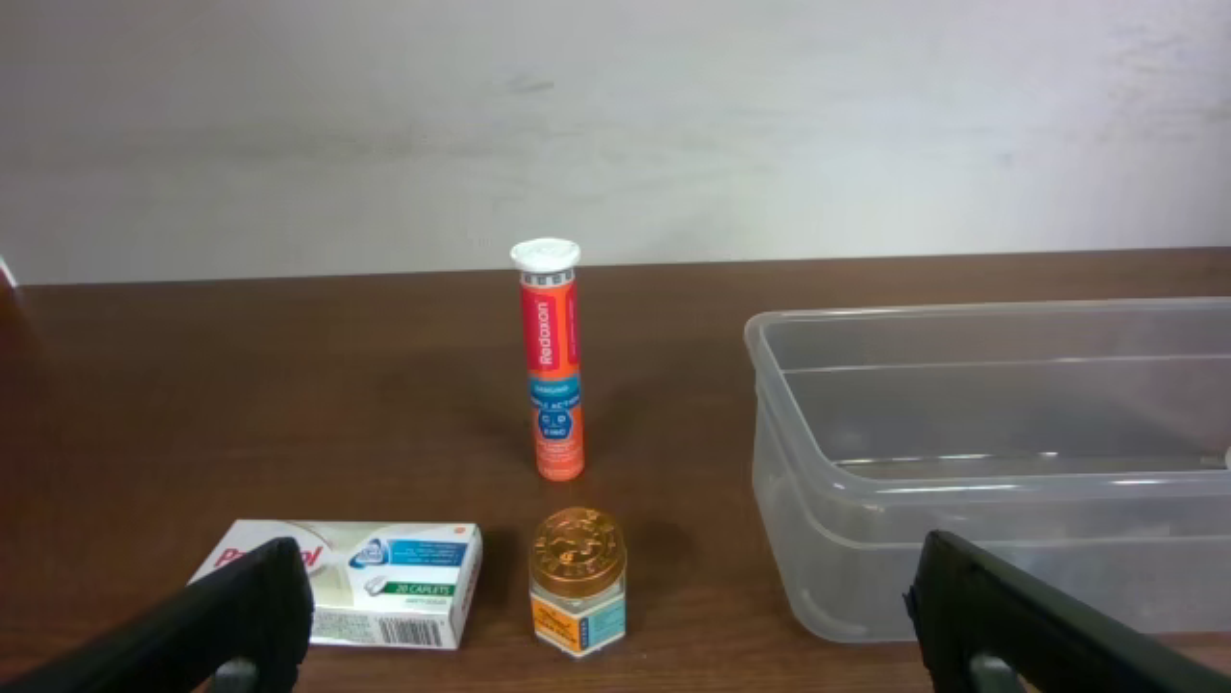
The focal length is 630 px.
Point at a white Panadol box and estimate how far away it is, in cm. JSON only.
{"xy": [391, 570], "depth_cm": 26.6}
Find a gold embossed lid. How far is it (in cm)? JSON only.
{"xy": [579, 557], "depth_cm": 24.6}
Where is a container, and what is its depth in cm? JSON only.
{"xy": [1014, 424], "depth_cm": 35.3}
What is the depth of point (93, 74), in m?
0.519
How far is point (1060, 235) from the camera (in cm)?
63.6
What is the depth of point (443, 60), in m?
0.529
